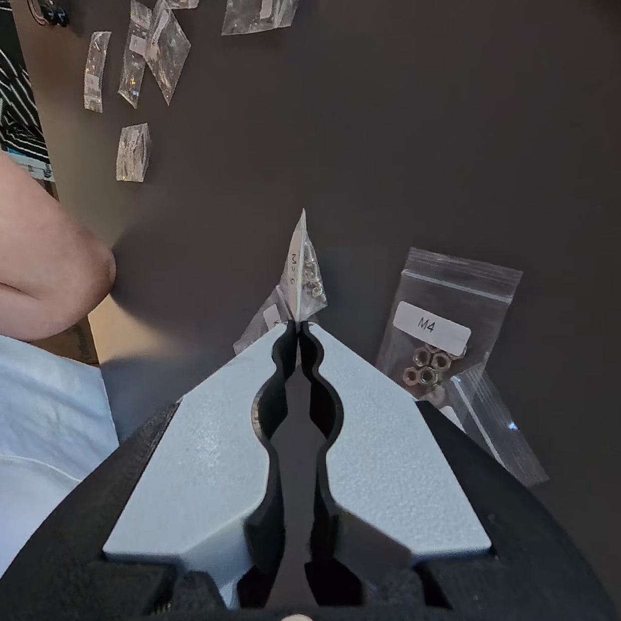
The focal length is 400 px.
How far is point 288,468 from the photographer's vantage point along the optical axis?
0.20 metres

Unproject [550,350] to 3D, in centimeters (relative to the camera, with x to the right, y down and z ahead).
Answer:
(7.2, 1.3, 12.2)

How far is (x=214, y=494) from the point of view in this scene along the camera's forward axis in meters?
0.07

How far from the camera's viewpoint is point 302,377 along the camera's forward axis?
0.19 m

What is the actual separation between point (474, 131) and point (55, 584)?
0.16 metres

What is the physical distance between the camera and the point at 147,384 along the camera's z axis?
1.029 ft

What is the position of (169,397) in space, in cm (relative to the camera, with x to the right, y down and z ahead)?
(-10.4, 6.6, 28.8)

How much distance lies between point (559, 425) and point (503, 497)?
6.3 cm

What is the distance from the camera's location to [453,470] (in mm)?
75

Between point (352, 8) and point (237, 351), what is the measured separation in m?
0.17

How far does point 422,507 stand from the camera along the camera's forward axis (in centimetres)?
6.7

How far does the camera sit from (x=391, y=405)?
0.303 feet

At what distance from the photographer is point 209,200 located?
258 mm

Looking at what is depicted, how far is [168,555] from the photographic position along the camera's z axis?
5.9cm

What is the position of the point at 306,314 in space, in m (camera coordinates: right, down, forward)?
(-0.002, 0.003, 0.169)
